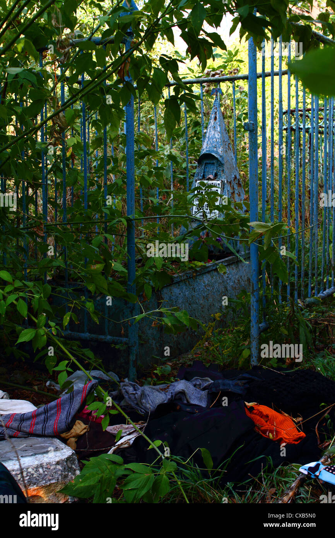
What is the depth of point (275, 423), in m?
2.240
